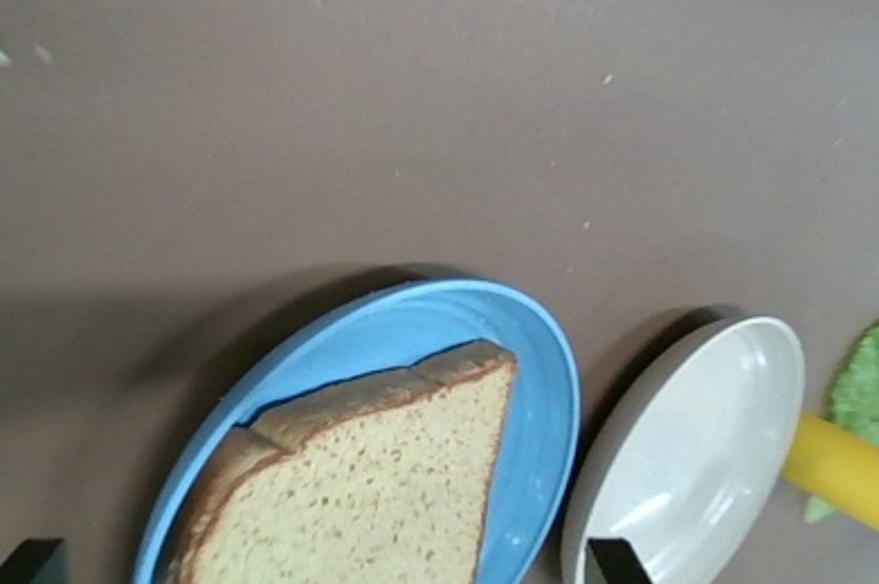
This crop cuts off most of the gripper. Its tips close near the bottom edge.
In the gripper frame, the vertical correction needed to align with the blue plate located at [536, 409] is 3.5cm down.
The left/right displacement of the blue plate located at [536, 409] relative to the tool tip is 7.5cm right.
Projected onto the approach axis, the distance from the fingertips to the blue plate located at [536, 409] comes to 20.9cm.
